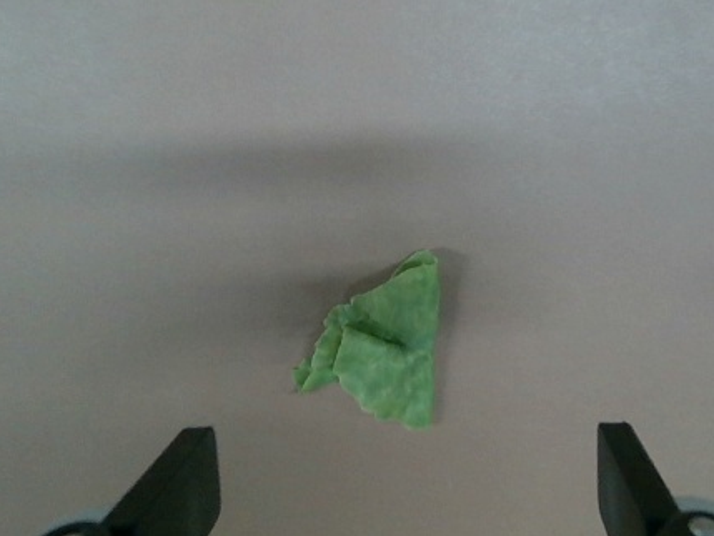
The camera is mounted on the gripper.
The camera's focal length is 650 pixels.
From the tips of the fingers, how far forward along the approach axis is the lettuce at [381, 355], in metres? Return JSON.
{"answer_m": 0.238}
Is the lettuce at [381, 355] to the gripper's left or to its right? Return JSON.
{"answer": "left"}
